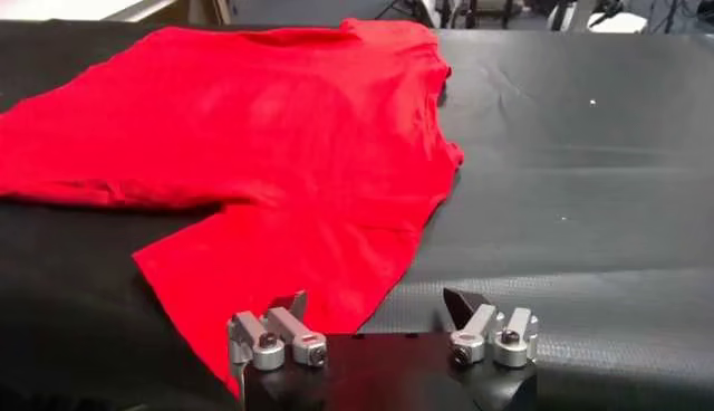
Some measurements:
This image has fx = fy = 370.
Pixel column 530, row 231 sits 0.268 metres from the camera.
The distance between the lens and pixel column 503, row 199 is 0.293 metres.
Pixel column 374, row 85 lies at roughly 0.408 metres from the camera.
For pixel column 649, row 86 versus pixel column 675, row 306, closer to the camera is pixel column 675, row 306.
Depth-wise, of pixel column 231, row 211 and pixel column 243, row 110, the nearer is pixel column 231, row 211.
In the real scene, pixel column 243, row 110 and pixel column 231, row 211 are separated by 0.149 metres, point to point.
